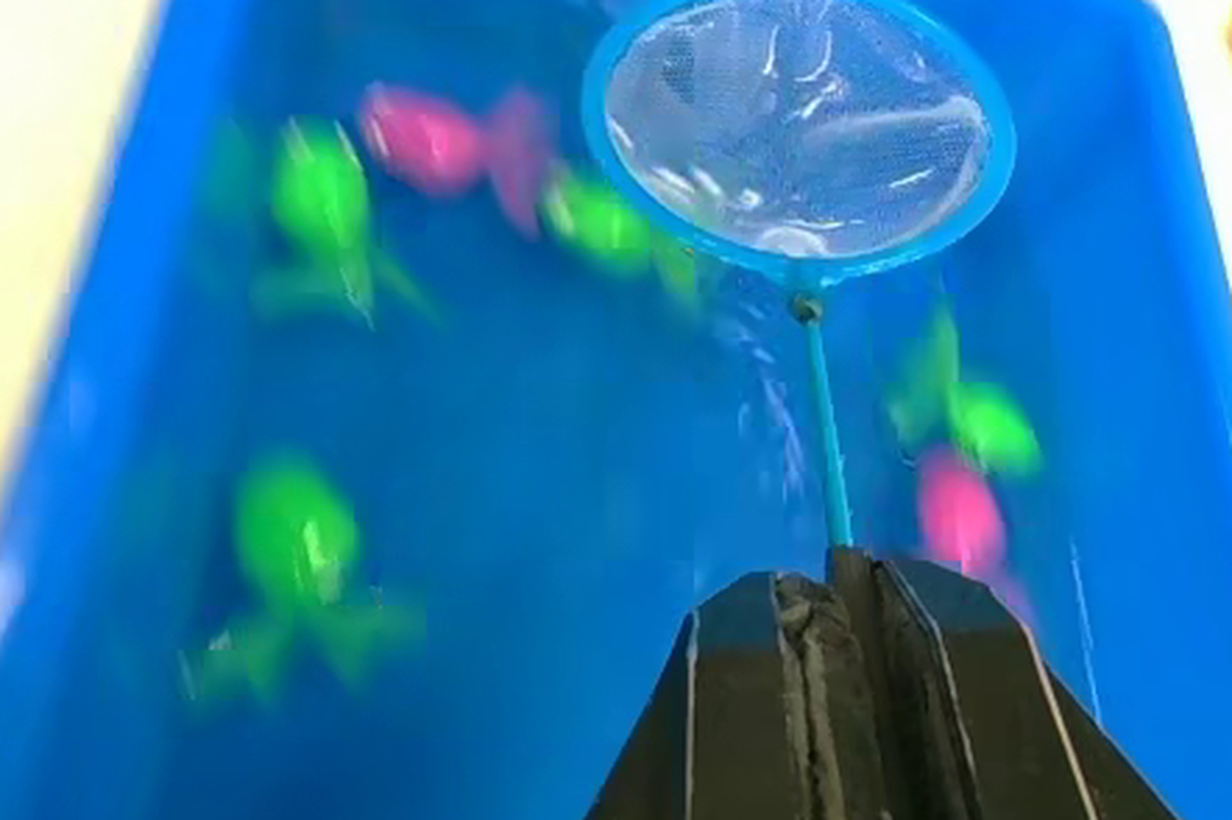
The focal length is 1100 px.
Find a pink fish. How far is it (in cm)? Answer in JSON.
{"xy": [422, 138], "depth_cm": 20.9}
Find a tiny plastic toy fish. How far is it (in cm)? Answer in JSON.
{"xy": [296, 536], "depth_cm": 16.9}
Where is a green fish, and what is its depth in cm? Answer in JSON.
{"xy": [321, 207], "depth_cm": 19.4}
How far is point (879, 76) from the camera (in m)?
0.191
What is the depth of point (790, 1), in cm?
19.3
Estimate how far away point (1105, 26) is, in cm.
24.2
